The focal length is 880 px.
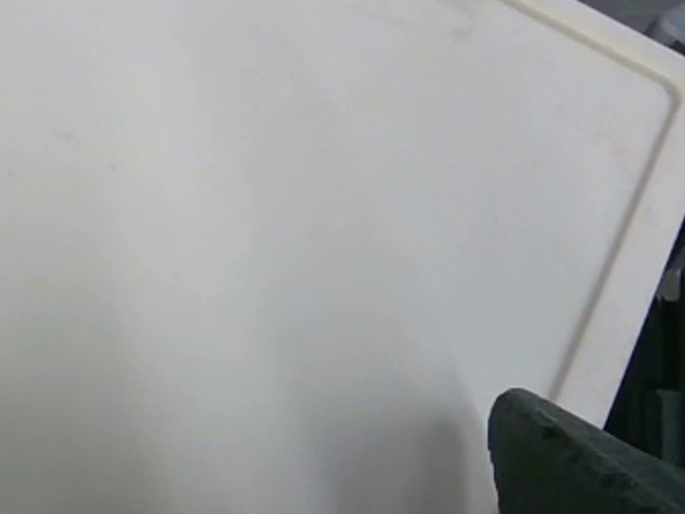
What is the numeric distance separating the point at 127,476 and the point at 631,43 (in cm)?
14.9

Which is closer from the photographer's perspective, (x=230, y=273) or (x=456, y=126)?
(x=230, y=273)

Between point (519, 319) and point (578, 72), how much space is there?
65mm

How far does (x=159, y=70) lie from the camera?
0.607ft

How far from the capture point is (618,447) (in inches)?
4.51

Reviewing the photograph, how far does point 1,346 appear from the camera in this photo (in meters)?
0.151

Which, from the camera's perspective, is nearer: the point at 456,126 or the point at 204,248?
the point at 204,248

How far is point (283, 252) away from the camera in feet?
0.563

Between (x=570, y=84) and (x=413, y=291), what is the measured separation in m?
0.066

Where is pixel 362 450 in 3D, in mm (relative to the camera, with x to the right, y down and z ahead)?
(3, 35, 158)

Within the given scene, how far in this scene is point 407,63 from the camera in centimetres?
19.9

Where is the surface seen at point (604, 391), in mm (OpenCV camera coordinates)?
(49, 26, 172)

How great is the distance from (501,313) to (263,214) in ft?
0.165

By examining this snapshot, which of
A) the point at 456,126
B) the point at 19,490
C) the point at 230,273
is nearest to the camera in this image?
the point at 19,490

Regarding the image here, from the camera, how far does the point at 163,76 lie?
0.184 m

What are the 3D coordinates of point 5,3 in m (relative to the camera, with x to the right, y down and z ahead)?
(-0.072, -0.054, 0.183)

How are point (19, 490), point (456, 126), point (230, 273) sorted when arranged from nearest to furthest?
point (19, 490), point (230, 273), point (456, 126)

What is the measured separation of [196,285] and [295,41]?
63 mm

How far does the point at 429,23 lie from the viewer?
205mm

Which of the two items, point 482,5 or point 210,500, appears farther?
point 482,5

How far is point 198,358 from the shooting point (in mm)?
159

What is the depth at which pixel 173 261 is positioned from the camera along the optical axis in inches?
6.54
